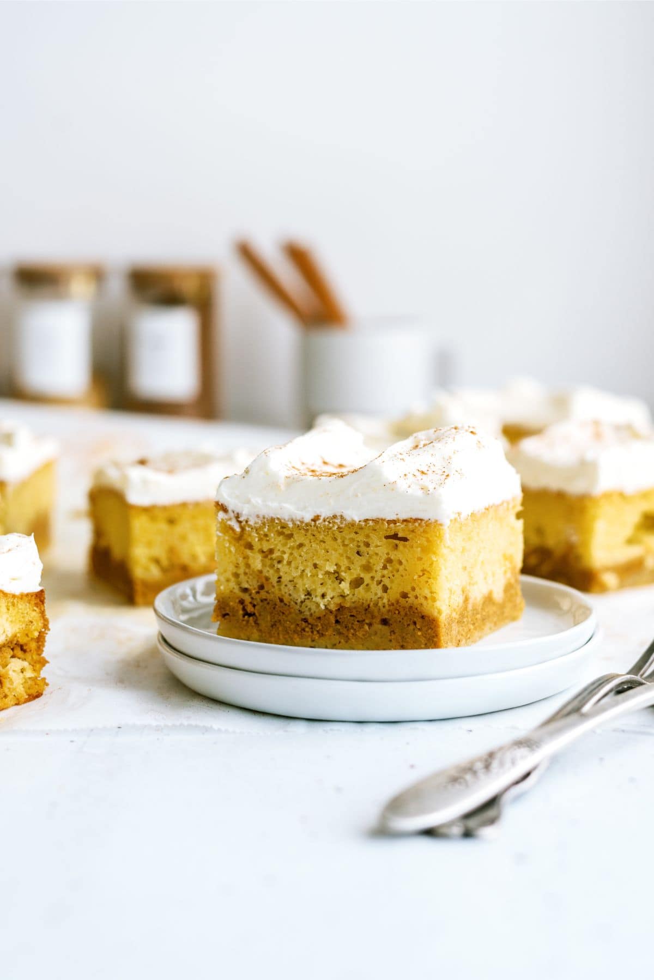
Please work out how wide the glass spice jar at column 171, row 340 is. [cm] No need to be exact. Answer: 6
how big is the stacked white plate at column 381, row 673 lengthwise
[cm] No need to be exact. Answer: 14
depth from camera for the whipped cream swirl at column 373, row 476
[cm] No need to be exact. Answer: 60
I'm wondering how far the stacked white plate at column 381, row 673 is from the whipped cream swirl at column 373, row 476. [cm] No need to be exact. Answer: 7
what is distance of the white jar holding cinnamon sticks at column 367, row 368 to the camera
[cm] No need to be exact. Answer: 117
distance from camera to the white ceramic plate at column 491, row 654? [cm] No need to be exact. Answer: 57
